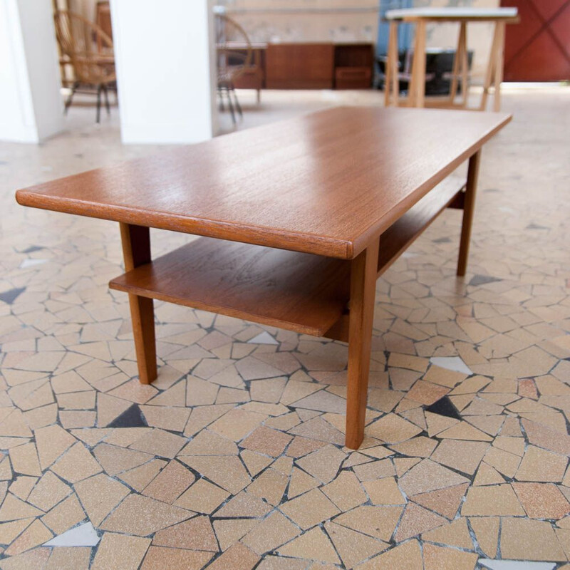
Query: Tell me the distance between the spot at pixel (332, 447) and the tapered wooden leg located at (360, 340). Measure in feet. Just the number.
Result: 1.0
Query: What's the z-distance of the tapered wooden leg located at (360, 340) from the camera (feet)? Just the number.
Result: 7.1
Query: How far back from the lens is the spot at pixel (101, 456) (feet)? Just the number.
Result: 7.4
